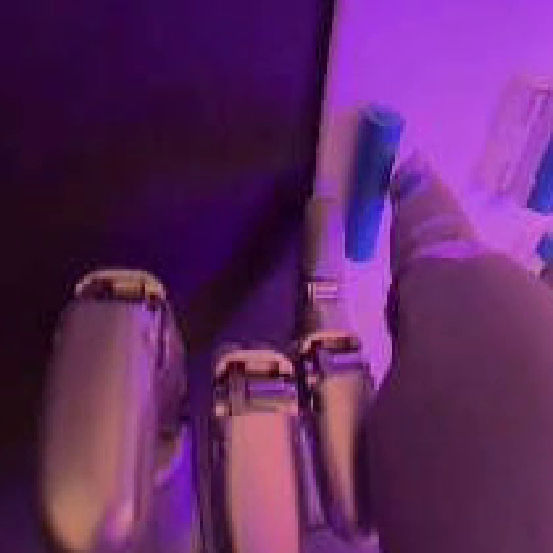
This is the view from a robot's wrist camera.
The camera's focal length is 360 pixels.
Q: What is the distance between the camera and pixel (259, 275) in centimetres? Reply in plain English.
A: I'd estimate 14.1 centimetres.
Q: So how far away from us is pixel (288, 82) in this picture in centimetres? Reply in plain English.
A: 10.2 centimetres.
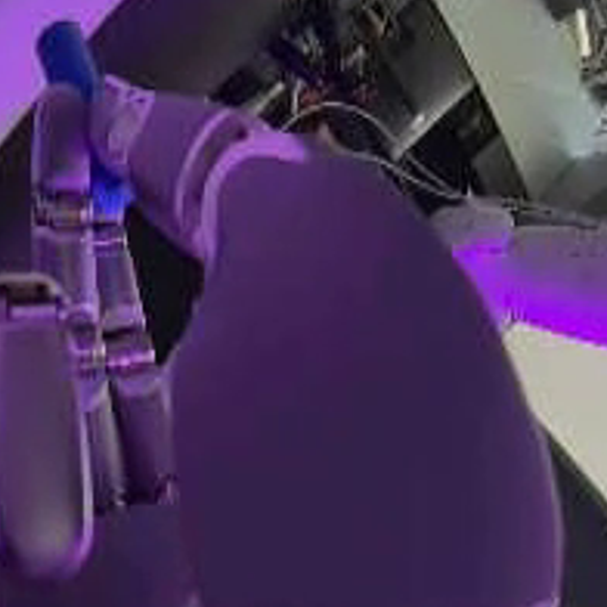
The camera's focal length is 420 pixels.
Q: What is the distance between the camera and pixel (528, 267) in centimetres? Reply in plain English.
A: I'd estimate 42.8 centimetres.
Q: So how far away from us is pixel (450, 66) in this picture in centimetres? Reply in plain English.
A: 140.5 centimetres.
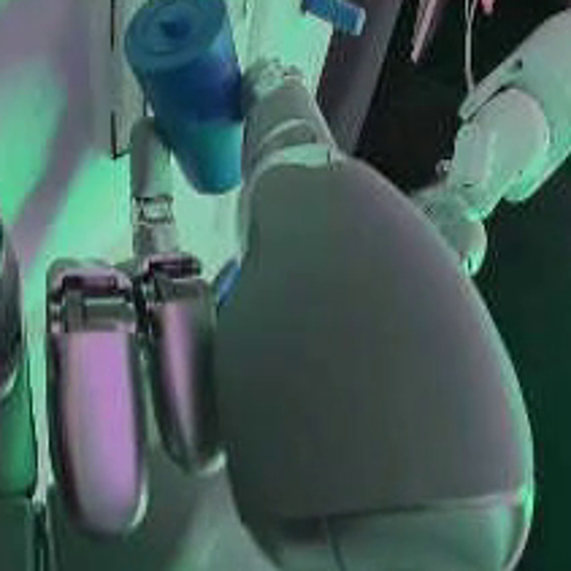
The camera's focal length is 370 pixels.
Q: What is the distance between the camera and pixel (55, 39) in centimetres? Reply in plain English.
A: I'd estimate 8.9 centimetres.
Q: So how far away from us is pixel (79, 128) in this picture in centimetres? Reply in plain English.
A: 11.6 centimetres.
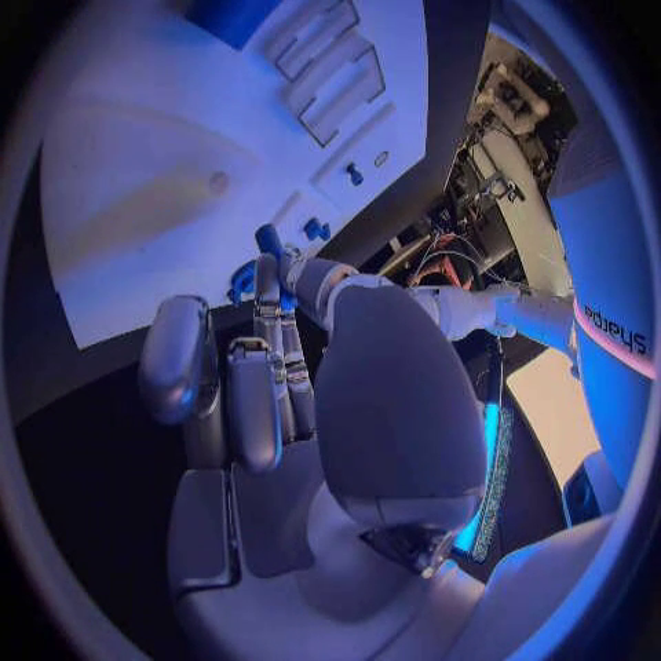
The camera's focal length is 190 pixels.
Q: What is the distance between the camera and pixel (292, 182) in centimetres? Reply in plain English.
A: I'd estimate 16.7 centimetres.
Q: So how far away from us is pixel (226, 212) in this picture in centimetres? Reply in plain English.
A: 14.8 centimetres.
